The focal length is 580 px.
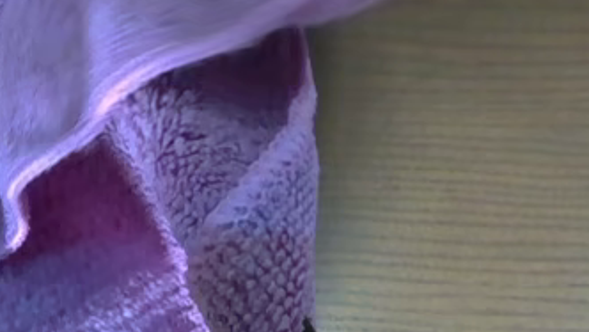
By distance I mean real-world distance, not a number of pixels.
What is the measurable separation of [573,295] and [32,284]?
187mm

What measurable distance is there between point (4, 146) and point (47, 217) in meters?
0.028

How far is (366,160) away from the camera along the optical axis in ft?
0.644

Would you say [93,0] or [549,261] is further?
[549,261]

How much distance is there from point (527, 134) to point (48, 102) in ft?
0.508

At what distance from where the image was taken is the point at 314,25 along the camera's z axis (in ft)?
0.605

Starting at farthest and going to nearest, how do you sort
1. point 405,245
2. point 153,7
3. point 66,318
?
point 405,245 > point 66,318 > point 153,7

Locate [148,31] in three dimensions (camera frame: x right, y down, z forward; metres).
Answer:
(-0.040, -0.036, 0.152)

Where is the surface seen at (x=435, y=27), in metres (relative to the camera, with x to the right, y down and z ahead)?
(0.045, -0.045, 0.189)

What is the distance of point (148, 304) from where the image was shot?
184mm

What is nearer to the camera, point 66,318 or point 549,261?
point 66,318

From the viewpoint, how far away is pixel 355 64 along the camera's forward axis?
0.621 ft

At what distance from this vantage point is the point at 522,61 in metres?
0.194

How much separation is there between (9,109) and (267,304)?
0.413 feet

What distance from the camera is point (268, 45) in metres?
0.172

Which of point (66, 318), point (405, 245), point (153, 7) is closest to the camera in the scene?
point (153, 7)

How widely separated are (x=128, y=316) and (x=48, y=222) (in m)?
0.041

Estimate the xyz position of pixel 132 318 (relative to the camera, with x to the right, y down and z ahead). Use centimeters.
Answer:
(-5.3, 4.9, 18.4)

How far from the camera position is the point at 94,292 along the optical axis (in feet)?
0.606

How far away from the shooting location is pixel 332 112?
19.2 cm

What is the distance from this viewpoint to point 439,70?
0.630 feet

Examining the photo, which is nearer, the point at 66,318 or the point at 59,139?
the point at 59,139

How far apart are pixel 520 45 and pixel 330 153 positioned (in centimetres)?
7.1
